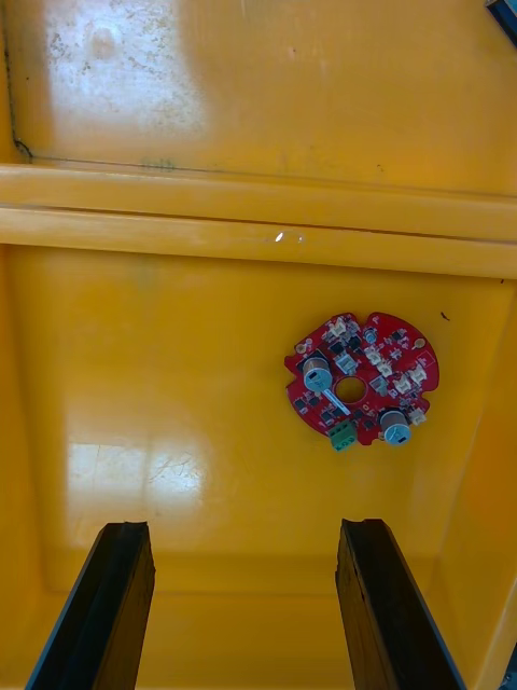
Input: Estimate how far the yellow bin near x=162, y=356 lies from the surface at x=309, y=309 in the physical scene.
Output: 0.094m or so.
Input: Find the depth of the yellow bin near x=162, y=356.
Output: About 0.260m.
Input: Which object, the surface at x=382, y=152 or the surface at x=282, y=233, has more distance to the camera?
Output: The surface at x=382, y=152 is the more distant one.
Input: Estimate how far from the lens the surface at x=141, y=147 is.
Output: The surface at x=141, y=147 sits about 0.221m away.
